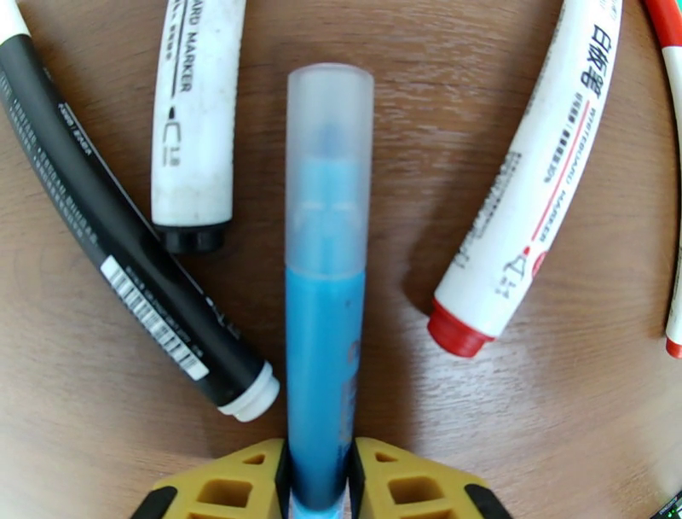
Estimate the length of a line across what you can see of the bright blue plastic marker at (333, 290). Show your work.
True span ≈ 1.4 cm
Opposite edges: (286, 289), (363, 291)
Apparent span = √((363 − 286)² + (291 − 289)²) = 77 px
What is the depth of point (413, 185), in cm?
6.9
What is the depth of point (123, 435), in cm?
9.1
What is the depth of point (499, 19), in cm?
5.7
